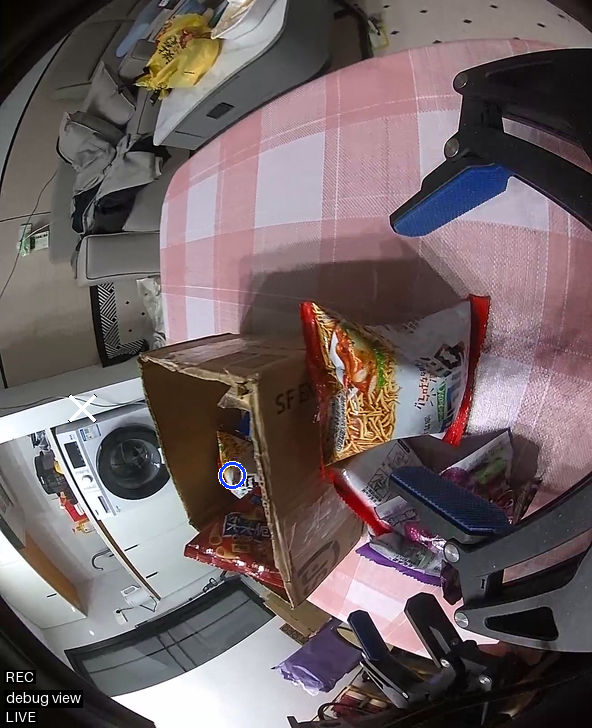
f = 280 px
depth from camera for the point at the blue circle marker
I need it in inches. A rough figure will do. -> 10 inches
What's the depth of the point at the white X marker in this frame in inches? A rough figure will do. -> 55 inches
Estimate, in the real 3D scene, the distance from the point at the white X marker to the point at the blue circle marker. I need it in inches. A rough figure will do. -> 75 inches
